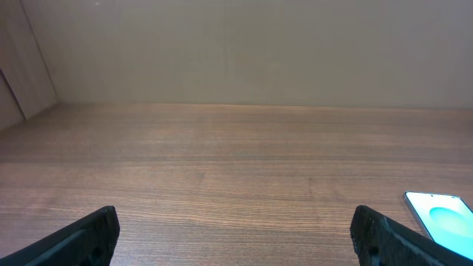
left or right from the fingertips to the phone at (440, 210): right
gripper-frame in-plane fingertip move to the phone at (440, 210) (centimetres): right: 27, then down: 15
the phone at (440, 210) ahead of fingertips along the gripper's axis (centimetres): 16
